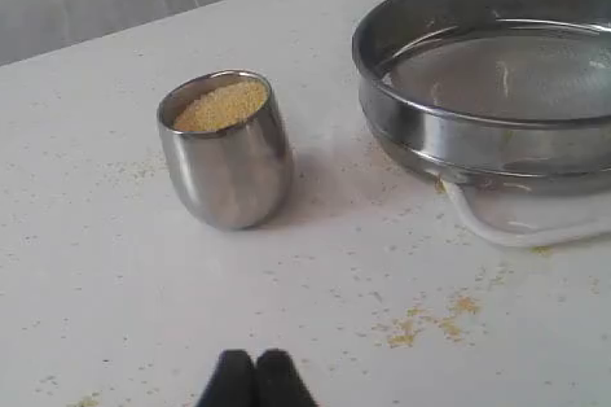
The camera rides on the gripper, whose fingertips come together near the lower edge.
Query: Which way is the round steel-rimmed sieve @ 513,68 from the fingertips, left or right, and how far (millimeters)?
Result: 186 millimeters right
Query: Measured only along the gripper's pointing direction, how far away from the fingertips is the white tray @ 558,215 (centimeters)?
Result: 21.9 centimeters
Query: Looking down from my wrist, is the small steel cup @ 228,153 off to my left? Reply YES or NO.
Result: YES
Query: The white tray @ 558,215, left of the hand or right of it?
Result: Right
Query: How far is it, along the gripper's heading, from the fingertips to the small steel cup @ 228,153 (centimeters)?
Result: 22.6 centimeters
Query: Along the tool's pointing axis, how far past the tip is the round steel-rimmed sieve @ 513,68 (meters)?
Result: 0.361 meters
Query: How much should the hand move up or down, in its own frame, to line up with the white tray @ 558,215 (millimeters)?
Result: 42 millimeters down
